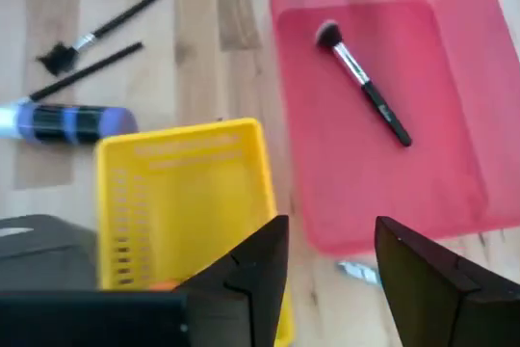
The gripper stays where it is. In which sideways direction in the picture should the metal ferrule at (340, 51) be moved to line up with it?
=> left
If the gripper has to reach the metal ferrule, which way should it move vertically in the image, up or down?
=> up
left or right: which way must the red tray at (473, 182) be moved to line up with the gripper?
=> left
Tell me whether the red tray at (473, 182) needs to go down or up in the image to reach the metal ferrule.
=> up
